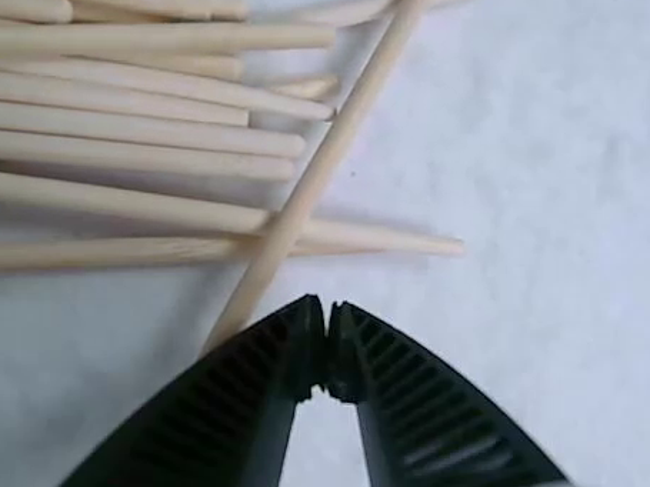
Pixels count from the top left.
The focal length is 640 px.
- depth to point (x=417, y=96): 0.16m.
- range to point (x=426, y=30): 0.16m.
- direct distance point (x=333, y=66)–point (x=487, y=296): 0.07m.
- point (x=333, y=66) depth (from camera): 0.15m.
- camera range to point (x=435, y=307): 0.16m.
